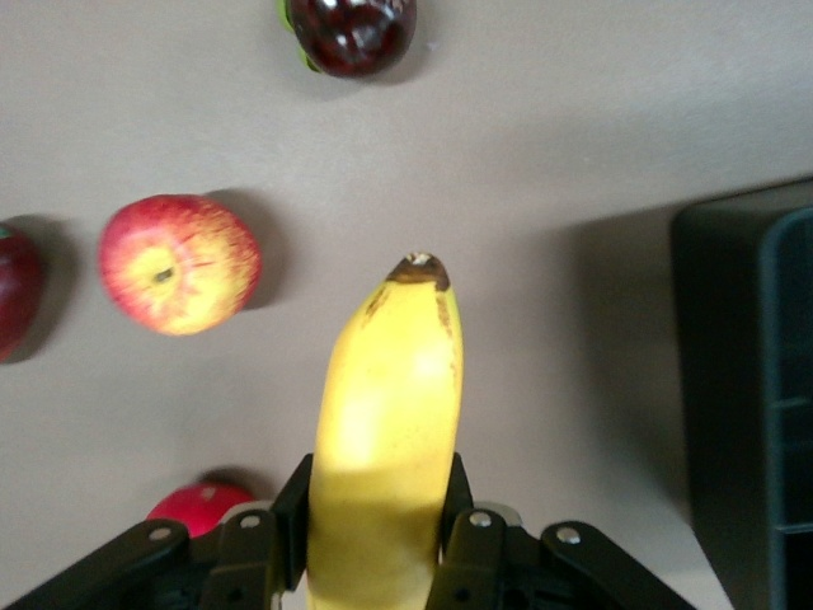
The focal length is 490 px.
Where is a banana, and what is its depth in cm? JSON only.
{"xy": [394, 384], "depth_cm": 11.7}
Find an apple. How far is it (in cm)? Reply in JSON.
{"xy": [179, 259], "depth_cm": 23.4}
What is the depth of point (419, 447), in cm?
12.1
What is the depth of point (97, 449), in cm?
34.8
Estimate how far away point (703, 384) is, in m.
0.255
